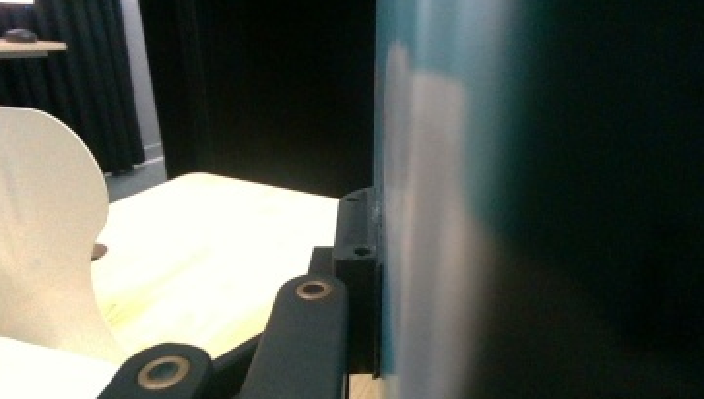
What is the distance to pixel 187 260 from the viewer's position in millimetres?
415

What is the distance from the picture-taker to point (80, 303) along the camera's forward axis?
0.27m

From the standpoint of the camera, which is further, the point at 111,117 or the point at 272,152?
the point at 111,117

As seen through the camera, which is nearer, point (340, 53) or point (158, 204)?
point (158, 204)

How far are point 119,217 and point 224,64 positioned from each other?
0.97 metres

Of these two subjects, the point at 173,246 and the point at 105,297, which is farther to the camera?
the point at 173,246

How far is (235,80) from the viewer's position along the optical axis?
1.39 m

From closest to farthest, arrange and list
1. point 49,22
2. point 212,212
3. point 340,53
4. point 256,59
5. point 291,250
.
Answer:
point 291,250
point 212,212
point 340,53
point 256,59
point 49,22

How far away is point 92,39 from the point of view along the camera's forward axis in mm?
1960

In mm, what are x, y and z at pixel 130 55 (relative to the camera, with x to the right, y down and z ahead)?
(-1136, -743, 2194)

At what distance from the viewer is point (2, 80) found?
1.68 m

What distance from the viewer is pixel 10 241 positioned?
269mm

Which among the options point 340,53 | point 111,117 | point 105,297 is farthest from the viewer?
point 111,117

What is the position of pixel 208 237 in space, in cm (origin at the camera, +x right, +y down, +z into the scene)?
(-15.7, 4.2, 46.1)

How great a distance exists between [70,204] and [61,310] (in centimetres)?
8.7

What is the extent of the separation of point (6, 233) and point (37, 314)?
0.06 metres

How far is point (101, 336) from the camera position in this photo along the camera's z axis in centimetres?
27.8

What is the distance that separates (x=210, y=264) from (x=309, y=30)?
965mm

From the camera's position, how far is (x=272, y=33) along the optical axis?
1278 mm

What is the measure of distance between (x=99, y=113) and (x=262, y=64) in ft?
3.96

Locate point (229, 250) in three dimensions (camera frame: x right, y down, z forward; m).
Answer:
(-0.126, 0.053, 0.435)

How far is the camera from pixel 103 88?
206.8 centimetres

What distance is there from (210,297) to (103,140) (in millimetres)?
2119
